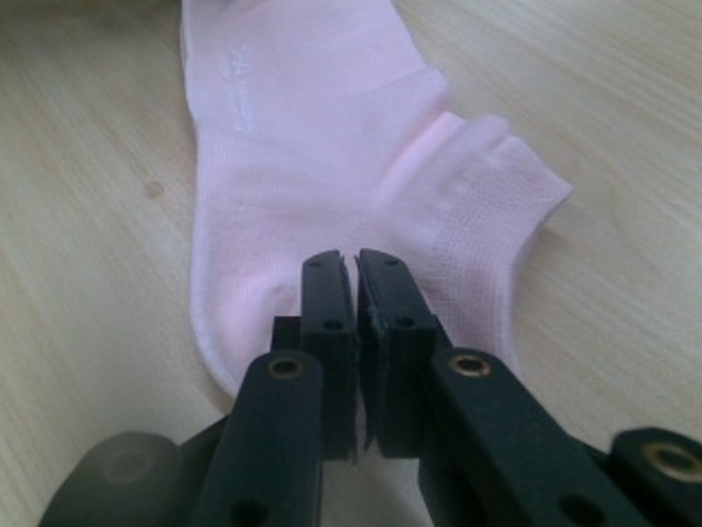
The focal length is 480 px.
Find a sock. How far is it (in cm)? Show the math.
Pixel: (343, 165)
Edges: (199, 196), (567, 184)
Size in pixels = √((567 − 199)² + (196 − 184)²) = 368 px
True size ≈ 9.9 cm
Depth = focal length × true size / size in pixels = 480 × 9.9 / 368 = 12.9 cm
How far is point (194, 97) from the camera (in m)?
0.15
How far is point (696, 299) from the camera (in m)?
0.12
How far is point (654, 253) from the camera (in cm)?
12.6
